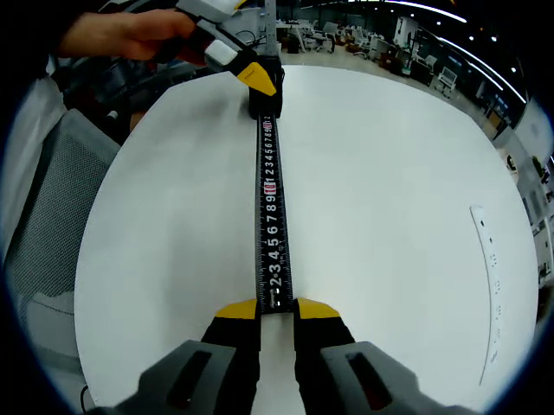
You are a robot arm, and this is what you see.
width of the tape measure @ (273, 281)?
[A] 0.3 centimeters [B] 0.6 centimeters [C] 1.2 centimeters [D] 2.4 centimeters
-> [D] 2.4 centimeters
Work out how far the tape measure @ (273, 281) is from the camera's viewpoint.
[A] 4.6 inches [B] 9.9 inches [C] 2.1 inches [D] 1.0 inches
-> [A] 4.6 inches
